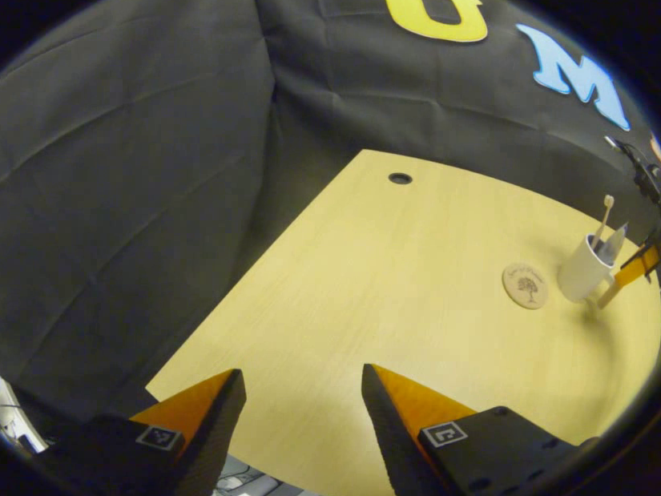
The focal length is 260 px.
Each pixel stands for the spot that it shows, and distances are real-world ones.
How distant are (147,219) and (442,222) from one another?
29.41 inches

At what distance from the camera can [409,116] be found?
2.162 ft

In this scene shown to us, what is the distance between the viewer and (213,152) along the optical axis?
699mm

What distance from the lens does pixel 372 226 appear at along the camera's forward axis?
0.511 m

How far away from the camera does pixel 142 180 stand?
20.54 inches

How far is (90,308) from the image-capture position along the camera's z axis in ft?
1.483

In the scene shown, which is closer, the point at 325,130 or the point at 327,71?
the point at 327,71

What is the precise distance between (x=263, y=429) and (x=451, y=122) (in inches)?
35.25

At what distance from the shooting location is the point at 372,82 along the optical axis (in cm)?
62.3

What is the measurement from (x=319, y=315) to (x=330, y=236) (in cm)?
19.1

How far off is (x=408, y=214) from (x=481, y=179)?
331 millimetres

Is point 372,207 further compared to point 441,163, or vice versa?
point 441,163

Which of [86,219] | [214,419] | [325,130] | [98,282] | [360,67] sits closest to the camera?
[214,419]

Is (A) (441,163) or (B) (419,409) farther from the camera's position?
(A) (441,163)

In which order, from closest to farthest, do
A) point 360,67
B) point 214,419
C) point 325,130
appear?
point 214,419
point 360,67
point 325,130

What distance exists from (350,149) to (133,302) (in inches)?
35.43

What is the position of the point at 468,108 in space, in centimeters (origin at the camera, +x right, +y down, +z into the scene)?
(41.6, -45.8, 56.0)

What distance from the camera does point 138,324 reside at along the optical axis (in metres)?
0.623

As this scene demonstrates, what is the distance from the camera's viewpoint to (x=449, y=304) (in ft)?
1.168

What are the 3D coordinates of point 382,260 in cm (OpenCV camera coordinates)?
(9.1, 2.3, 43.8)

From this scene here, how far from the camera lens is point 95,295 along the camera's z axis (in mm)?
464

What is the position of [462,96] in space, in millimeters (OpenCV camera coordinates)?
(400, -495, 543)

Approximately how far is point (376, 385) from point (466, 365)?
0.248 m
